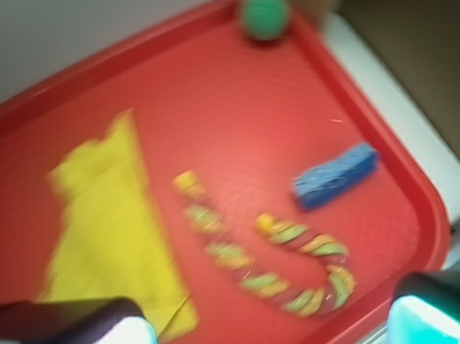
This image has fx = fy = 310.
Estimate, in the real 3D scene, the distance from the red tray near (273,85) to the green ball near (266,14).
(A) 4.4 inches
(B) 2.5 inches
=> B
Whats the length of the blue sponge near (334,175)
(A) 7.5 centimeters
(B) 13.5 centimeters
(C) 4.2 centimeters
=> A
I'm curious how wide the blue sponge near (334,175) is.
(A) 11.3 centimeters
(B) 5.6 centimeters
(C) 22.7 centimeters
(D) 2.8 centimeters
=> D
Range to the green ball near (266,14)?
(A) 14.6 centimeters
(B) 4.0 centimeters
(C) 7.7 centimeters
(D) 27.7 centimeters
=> D
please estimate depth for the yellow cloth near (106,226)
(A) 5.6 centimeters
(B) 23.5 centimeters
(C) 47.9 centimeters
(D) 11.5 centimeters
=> B
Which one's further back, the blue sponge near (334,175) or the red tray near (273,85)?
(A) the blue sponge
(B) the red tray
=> B
